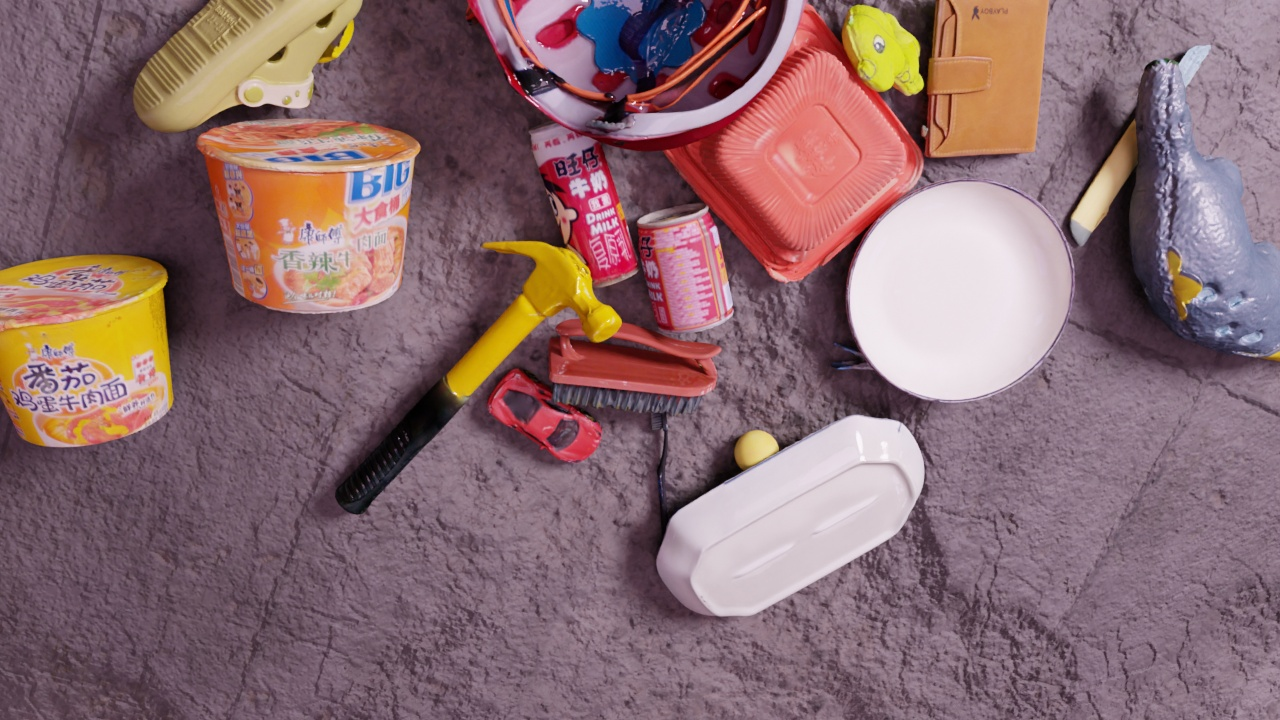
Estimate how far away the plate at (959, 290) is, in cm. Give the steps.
Edges: (846, 290), (1073, 290)
True size across the line of sight ≈ 19.6 cm
Size in pixels = 1073 - 846 = 227 px
Focal length ≈ 920 px
Distance from the camera = focal length × true size / size in pixels = 920 × 19.6 / 227 = 79.4 cm
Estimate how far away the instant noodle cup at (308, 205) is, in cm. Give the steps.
Edges: (197, 147), (419, 147)
True size across the line of sight ≈ 16.4 cm
Size in pixels = 419 - 197 = 222 px
Distance from the camera = focal length × true size / size in pixels = 920 × 16.4 / 222 = 68.0 cm
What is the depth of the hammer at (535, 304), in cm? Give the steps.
Edges: (335, 500), (609, 305)
True size across the line of sight ≈ 27.8 cm
Size in pixels = √((609 - 335)² + (500 - 305)²) = 336 px
Distance from the camera = focal length × true size / size in pixels = 920 × 27.8 / 336 = 76.1 cm
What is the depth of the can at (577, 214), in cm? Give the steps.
Edges: (557, 124), (614, 283)
True size across the line of sight ≈ 13.6 cm
Size in pixels = √((614 - 557)² + (283 - 124)²) = 169 px
Distance from the camera = focal length × true size / size in pixels = 920 × 13.6 / 169 = 74.0 cm
